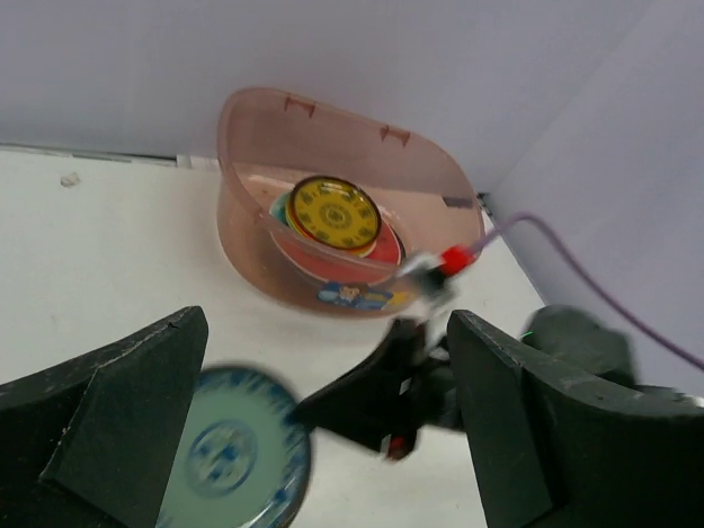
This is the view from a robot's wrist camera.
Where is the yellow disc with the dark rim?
Inside the pinkish container
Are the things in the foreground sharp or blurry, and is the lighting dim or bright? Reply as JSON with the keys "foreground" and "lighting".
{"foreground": "blurry", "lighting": "dim"}
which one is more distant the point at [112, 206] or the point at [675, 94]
The point at [675, 94] is further.
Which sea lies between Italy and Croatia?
The Adriatic Sea lies between Italy and Croatia.
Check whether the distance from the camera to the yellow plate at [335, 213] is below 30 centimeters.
Nope.
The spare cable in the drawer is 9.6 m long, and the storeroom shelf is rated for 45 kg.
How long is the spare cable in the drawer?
The spare cable is 9.6 m long.
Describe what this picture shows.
A dark gripper is over a white surface with a round pale green and blue plate-like disc, and behind it is a translucent pinkish container holding more colourful discs.
